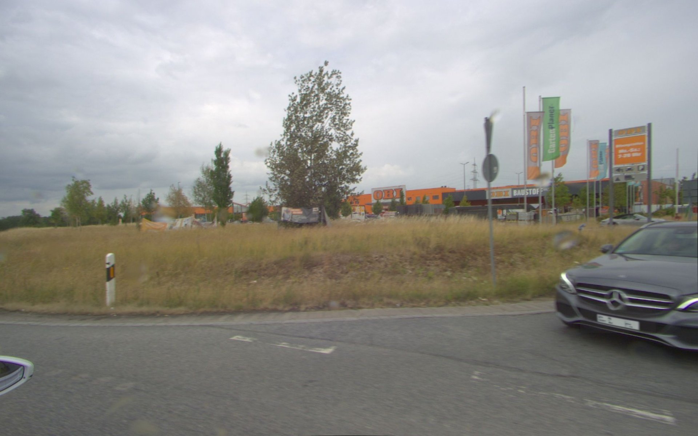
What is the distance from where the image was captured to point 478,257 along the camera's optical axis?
37.5ft

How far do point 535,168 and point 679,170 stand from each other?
1459 cm

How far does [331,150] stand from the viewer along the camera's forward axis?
21.7 meters

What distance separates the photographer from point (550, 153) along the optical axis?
25.6 m

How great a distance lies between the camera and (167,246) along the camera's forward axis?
11976mm

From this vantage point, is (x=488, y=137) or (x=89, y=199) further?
(x=89, y=199)

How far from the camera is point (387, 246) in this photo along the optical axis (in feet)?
37.4

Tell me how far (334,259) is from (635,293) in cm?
738

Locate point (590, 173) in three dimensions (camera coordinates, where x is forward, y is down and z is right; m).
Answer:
(42.67, -5.88, 28.82)

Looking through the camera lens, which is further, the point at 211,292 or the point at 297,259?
the point at 297,259

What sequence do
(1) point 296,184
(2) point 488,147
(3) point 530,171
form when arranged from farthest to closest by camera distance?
1. (3) point 530,171
2. (1) point 296,184
3. (2) point 488,147

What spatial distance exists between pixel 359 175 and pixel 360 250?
49.1 feet

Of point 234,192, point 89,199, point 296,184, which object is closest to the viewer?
point 296,184

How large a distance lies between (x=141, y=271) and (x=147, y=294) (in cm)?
307

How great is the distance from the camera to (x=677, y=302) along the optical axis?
3.53 meters

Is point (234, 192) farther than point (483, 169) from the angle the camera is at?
Yes

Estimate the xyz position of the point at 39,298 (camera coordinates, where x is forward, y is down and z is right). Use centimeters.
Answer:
(708, 141, -616)

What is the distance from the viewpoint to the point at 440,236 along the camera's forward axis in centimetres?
1264

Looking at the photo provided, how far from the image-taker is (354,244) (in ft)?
38.3

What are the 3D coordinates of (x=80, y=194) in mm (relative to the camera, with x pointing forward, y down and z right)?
(37285, -2971, -28041)

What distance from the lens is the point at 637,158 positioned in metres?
24.9

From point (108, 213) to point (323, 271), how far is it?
7139 centimetres

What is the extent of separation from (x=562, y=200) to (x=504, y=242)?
33028 millimetres
